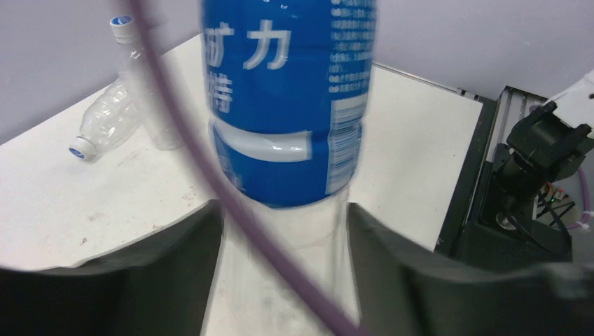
Q: The blue-labelled bottle is how far from the camera, in centimetres?
A: 8.9
